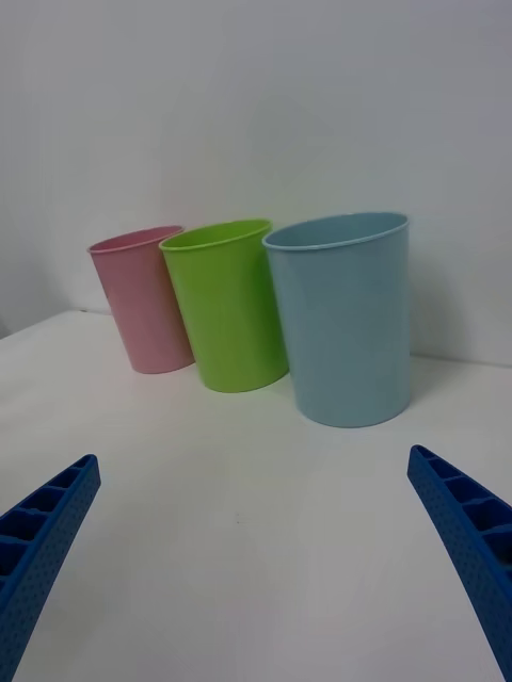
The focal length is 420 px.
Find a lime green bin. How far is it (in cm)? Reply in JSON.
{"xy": [225, 305], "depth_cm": 55.8}
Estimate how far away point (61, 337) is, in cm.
100.1
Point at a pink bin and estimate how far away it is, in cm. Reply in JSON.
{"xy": [141, 308], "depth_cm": 67.3}
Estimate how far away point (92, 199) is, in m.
0.929
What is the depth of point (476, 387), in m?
0.525
